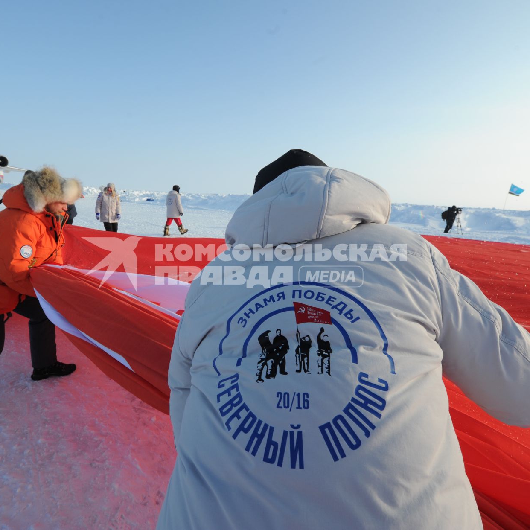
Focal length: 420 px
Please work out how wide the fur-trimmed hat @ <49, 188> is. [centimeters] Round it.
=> About 32 centimeters
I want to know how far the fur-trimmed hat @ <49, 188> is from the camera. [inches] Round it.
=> About 90 inches
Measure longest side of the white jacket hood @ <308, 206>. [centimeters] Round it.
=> About 45 centimeters
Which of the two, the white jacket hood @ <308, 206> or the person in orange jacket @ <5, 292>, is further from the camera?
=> The person in orange jacket
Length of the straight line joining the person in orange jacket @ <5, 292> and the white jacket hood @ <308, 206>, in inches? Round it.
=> About 74 inches
